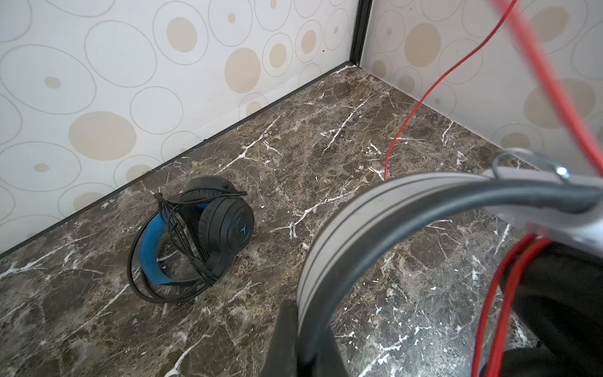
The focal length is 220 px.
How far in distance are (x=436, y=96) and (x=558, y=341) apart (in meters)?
0.70

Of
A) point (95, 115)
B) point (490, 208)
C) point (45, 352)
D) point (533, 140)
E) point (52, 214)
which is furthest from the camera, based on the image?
point (533, 140)

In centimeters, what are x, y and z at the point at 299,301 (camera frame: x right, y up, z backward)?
(-0.1, -3.9, -8.0)

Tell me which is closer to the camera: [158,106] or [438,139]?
[158,106]

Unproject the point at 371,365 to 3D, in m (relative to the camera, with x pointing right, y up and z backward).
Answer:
(0.104, -0.245, -0.321)

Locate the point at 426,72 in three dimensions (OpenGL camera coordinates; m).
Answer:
(0.373, 0.324, -0.645)

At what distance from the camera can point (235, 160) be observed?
53.0cm

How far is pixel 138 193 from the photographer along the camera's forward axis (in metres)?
0.49

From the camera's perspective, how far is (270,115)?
0.61 metres

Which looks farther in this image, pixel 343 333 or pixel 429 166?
pixel 429 166

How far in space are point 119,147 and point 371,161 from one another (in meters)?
0.57

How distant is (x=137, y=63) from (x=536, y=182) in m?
0.56

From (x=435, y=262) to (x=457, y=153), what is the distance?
0.921ft

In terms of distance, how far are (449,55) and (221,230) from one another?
69.7 centimetres

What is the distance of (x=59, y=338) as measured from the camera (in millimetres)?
346

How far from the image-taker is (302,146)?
551 mm

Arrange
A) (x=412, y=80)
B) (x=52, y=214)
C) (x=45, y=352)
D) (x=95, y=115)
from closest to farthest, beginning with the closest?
(x=45, y=352), (x=95, y=115), (x=52, y=214), (x=412, y=80)

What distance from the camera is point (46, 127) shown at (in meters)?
0.38

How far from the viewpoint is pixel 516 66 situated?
0.49m

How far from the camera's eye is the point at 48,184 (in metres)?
0.43

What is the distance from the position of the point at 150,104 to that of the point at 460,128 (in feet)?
2.47

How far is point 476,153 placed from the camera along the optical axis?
1.732 ft

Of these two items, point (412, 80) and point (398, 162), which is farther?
point (412, 80)
